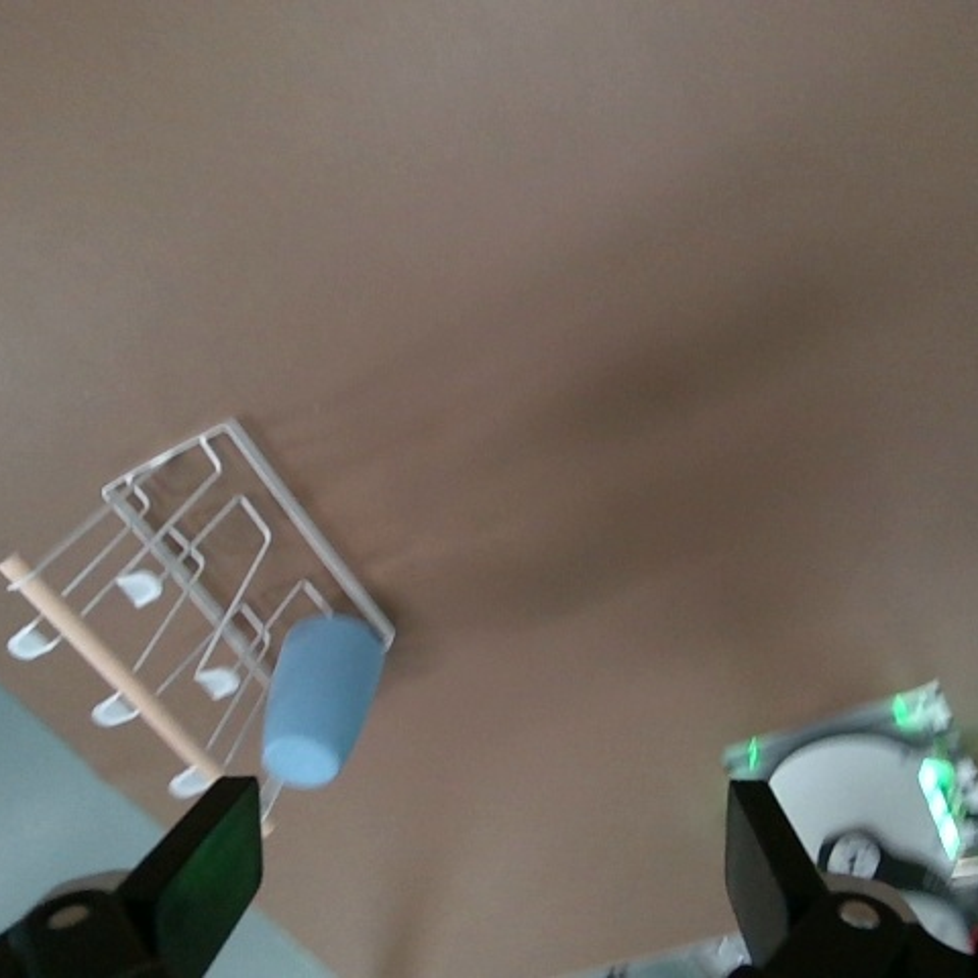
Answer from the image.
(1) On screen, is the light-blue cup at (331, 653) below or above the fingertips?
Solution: above
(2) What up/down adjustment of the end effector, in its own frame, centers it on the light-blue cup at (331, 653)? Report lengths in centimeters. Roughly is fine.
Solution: down: 8
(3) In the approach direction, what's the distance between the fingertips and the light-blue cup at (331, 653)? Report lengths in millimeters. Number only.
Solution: 394
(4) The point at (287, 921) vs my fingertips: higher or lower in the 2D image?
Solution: lower
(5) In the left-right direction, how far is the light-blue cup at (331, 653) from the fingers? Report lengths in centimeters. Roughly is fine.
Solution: left: 15
